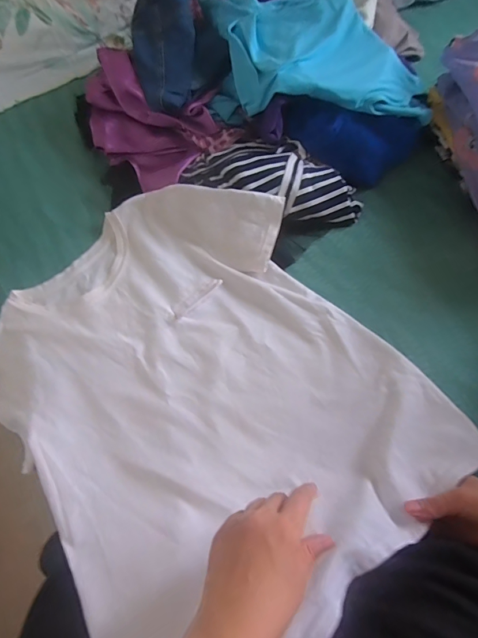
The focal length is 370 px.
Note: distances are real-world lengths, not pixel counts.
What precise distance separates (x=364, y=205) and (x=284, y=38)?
0.28 meters

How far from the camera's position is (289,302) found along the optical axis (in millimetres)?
515

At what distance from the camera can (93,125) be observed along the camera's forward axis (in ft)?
2.14

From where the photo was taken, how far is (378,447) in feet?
1.44

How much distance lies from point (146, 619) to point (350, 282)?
46.4 cm

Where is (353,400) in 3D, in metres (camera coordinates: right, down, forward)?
(0.144, 0.101, 0.467)

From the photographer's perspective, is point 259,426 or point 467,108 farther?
point 467,108

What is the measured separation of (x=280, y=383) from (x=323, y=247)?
0.22m

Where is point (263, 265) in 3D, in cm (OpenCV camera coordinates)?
(3.6, -7.7, 53.4)

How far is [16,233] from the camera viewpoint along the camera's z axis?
64.5 cm

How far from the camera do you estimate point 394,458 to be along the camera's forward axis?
16.92 inches

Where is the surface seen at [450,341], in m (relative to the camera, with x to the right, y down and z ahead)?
(0.281, 0.030, 0.493)

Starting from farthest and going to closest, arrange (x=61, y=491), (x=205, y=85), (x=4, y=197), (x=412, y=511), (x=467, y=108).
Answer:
(x=4, y=197) > (x=205, y=85) > (x=467, y=108) > (x=61, y=491) > (x=412, y=511)

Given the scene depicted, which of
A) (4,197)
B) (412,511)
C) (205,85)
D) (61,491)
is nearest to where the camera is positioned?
(412,511)

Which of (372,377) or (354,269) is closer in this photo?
(372,377)

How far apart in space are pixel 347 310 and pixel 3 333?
1.671 feet

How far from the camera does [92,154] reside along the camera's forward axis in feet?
2.21

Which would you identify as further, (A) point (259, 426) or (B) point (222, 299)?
(B) point (222, 299)

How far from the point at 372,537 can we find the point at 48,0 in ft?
3.48

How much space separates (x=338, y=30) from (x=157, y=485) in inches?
27.30

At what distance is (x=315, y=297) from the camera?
52.1 cm

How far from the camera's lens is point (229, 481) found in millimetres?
447

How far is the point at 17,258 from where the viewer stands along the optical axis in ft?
2.05
